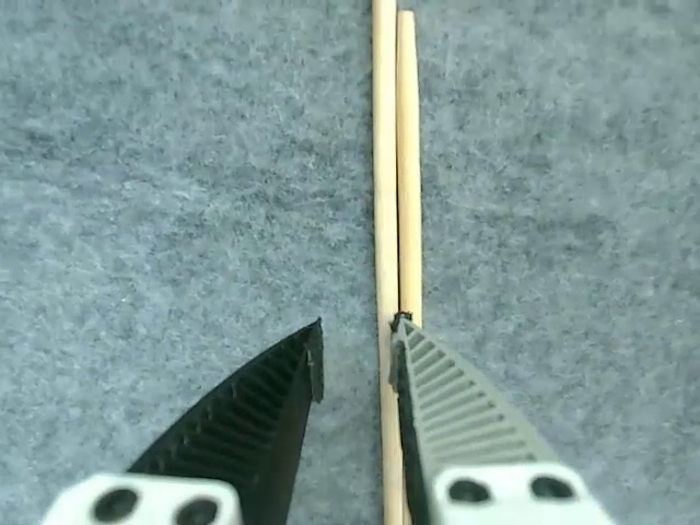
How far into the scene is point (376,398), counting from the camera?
~13.9 centimeters.
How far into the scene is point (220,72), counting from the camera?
~12.2 centimeters.
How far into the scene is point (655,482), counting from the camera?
~14.2 centimeters.
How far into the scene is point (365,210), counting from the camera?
~12.8 centimeters.
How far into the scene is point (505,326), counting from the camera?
~13.4 centimeters.
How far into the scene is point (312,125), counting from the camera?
~12.4 centimeters.
